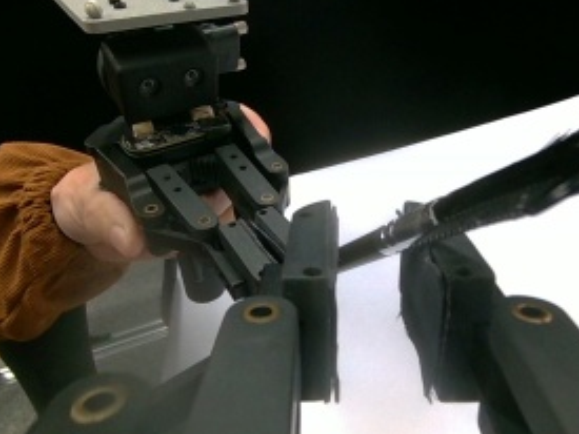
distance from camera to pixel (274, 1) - 761 millimetres.
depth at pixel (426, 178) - 450 millimetres.
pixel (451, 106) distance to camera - 875 millimetres.
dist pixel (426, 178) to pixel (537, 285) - 182 millimetres.
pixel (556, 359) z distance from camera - 59 millimetres.
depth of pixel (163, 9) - 185 millimetres.
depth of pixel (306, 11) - 770 millimetres.
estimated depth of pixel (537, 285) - 291 millimetres.
